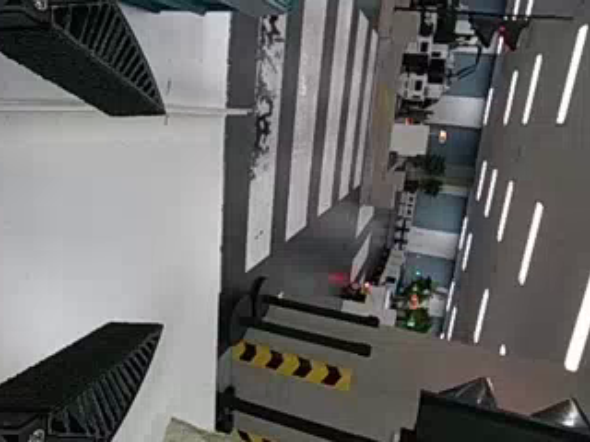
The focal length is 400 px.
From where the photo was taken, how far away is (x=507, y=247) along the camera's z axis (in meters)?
7.139

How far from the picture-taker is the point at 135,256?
0.467 m

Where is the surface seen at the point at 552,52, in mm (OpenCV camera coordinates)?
(4256, -2796, 6420)

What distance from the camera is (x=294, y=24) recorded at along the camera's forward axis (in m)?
2.736

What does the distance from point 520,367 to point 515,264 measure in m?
4.364

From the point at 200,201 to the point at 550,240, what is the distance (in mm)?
5608

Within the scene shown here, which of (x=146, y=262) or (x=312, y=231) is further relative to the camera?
(x=312, y=231)

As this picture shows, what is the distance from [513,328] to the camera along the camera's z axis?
231.93 inches

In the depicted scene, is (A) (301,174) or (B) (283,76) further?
(A) (301,174)

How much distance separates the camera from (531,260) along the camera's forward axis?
562.4 cm

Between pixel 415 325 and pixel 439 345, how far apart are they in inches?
311.24

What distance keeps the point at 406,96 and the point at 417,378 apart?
285.03 inches

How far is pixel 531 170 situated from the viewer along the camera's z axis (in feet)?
21.249

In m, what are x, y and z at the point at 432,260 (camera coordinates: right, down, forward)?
(4.936, 1.424, 14.210)

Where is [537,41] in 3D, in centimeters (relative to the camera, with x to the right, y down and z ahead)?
(471.9, -350.5, 756.2)

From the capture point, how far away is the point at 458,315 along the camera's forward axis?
36.155 feet

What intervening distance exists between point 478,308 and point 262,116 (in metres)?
7.885

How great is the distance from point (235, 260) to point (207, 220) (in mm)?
1924

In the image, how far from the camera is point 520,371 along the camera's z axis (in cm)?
263.1

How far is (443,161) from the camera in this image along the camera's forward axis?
13672 millimetres

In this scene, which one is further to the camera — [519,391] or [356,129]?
[356,129]

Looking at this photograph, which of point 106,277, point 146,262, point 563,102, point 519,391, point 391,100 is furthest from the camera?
point 391,100

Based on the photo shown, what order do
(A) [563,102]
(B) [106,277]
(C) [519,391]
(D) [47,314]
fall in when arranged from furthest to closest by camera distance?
(A) [563,102], (C) [519,391], (B) [106,277], (D) [47,314]
